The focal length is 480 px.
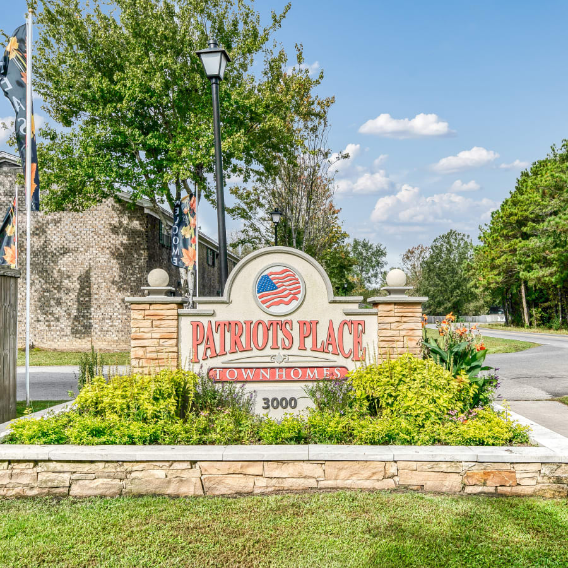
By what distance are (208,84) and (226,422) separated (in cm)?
1630

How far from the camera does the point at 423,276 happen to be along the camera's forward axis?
2717 inches

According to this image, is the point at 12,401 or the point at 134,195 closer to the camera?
the point at 12,401

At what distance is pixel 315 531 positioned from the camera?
12.4 ft

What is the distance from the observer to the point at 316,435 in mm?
5078

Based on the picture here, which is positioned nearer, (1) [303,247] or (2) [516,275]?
(1) [303,247]

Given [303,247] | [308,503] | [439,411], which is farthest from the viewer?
[303,247]

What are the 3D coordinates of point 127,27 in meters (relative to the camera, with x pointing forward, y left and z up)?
(17.50, 5.67, 9.28)

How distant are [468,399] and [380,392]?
1056 mm

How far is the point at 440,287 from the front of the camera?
67062 millimetres

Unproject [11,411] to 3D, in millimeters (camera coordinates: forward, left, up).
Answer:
(6422, 3623, -1688)

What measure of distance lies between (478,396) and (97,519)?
4.27 metres

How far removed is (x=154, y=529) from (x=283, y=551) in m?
1.07

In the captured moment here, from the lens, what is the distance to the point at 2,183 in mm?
20188

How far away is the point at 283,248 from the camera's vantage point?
630 cm

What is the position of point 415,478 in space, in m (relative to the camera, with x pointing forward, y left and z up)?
(4.54, -1.24, -1.83)

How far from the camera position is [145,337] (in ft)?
20.2

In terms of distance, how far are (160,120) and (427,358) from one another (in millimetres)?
16387

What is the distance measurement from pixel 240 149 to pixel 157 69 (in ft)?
13.6

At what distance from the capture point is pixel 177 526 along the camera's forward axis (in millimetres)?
3900

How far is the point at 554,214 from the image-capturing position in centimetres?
3419

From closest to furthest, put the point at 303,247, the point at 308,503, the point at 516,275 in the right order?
the point at 308,503, the point at 303,247, the point at 516,275

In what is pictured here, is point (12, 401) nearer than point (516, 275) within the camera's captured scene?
Yes
